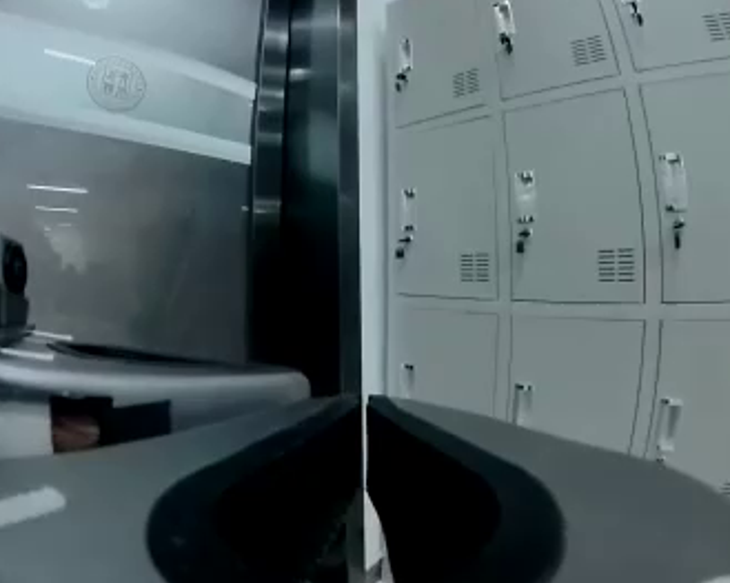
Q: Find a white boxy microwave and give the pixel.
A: I can't find the white boxy microwave in this picture.
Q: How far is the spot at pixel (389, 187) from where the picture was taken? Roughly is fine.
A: Somewhere near 845 mm.
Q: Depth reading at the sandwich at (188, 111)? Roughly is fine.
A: No sandwich in view, so I can't say.
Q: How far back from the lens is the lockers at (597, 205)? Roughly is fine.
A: About 539 mm from the camera.
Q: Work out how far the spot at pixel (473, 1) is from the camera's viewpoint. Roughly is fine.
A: Close to 624 mm.
